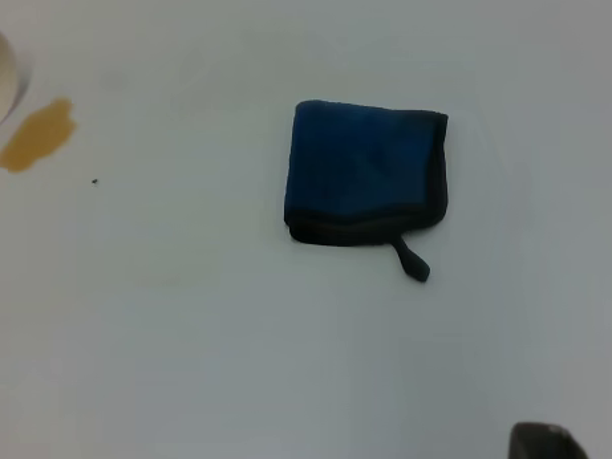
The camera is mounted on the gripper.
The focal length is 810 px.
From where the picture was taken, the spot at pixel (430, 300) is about 542 mm away.
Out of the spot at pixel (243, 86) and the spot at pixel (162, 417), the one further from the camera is the spot at pixel (243, 86).
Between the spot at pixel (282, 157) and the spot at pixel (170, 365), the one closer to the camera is the spot at pixel (170, 365).
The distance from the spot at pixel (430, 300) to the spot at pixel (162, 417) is 191 mm.
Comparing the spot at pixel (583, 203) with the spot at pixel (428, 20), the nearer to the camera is the spot at pixel (583, 203).
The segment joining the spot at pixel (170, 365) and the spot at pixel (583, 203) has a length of 312 mm.
